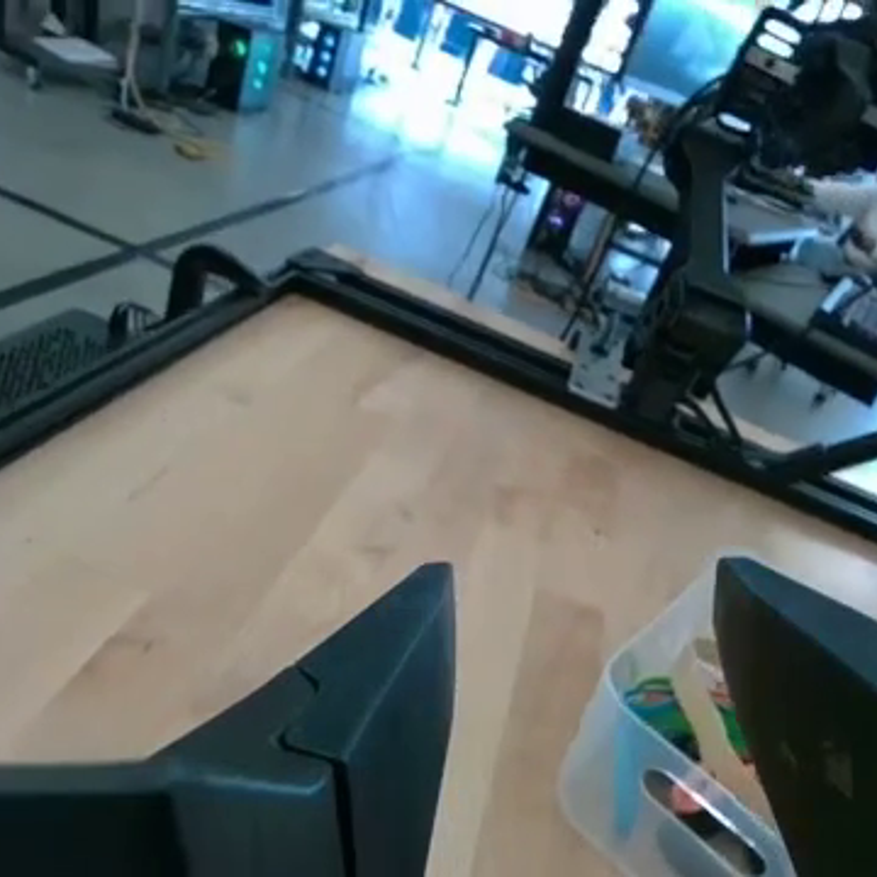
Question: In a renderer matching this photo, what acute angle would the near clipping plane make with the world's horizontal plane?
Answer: 60°.

